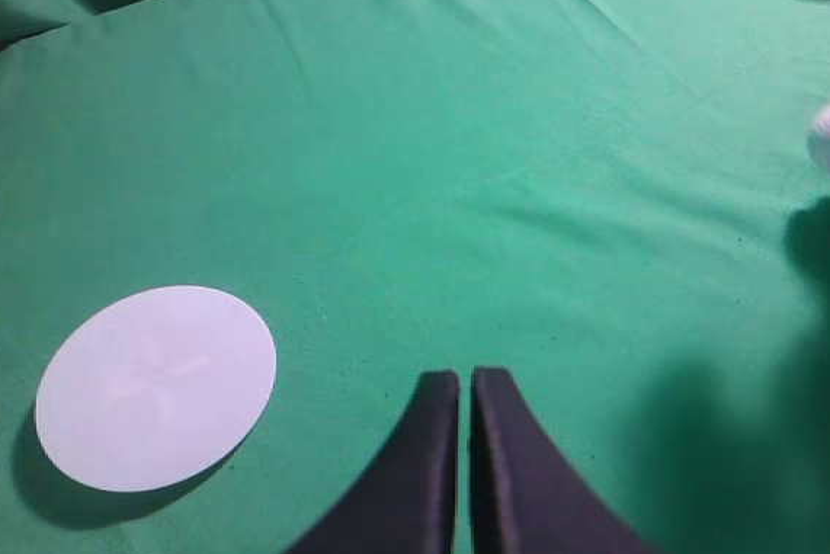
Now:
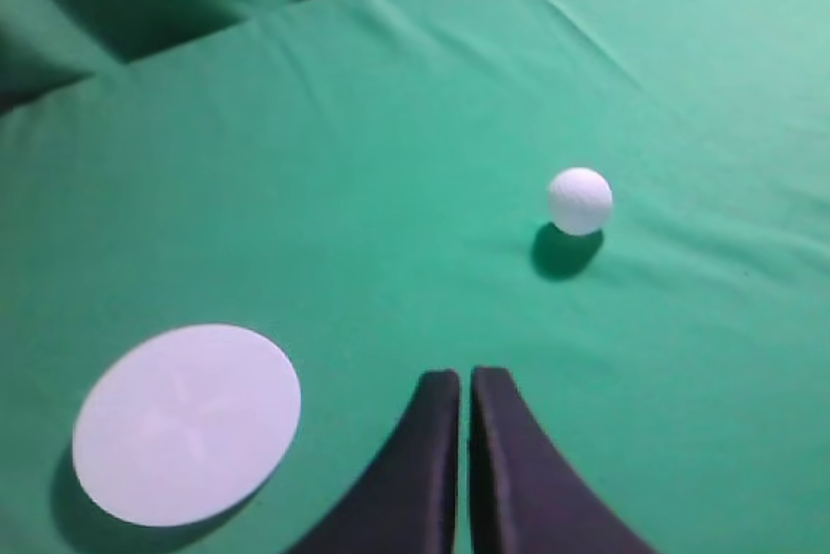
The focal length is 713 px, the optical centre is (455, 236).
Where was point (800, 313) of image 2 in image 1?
[795, 280]
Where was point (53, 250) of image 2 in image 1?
[17, 206]
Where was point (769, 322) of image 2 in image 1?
[763, 288]
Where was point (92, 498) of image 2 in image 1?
[55, 463]
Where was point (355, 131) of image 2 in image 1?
[337, 87]
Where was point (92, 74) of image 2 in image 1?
[62, 25]
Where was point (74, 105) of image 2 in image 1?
[43, 56]
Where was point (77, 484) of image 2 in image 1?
[40, 449]
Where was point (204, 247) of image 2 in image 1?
[177, 205]
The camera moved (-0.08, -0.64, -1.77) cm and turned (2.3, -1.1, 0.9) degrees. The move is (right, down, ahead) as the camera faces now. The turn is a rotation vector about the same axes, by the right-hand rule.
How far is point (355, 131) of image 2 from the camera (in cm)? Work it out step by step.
In image 1: (337, 87)
Lens distortion: small
With the camera's turn undone = (337, 87) rotated by (-2.3, 1.1, -0.9) degrees = (350, 119)
Disparity in y = 119 - 131 = -12 px
Pixels from centre = 119 - 236 = -117 px
Depth = (focal length * move down - pixels from centre * move ahead) / disparity = (713 * (-0.64) - (-117) * (-1.77)) / (-12) = (-456.32 - 207.09) / (-12) = -663.41 / (-12) = 55.3 cm
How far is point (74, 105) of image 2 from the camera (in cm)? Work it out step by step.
In image 1: (43, 56)
Lens distortion: small
With the camera's turn undone = (43, 56) rotated by (-2.3, 1.1, -0.9) degrees = (62, 94)
Disparity in x = 62 - 74 = -12 px
Pixels from centre = 62 - 455 = -393 px
Depth = (focal length * move right - pixels from centre * move ahead) / disparity = (713 * (-0.08) - (-393) * (-1.77)) / (-12) = (-57.04 - 695.61) / (-12) = -752.65 / (-12) = 62.7 cm
